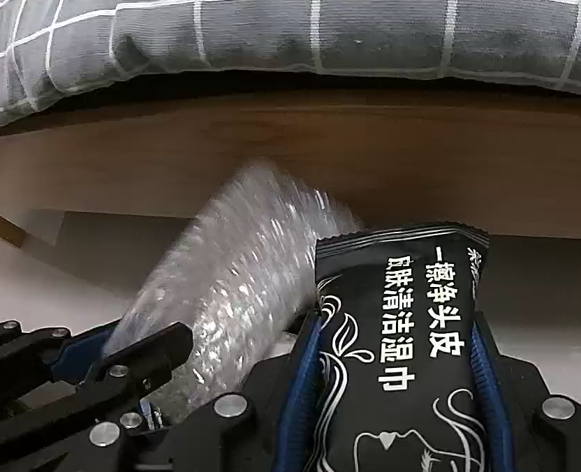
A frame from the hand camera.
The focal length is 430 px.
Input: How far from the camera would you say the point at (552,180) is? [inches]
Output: about 9.0 inches
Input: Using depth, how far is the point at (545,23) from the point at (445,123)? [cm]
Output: about 8.7 centimeters
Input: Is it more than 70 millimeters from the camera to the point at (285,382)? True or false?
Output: true
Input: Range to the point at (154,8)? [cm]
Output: about 16.2 centimeters
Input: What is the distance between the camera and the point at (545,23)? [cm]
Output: about 12.1 centimeters
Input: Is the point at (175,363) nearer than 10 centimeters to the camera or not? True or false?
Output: false
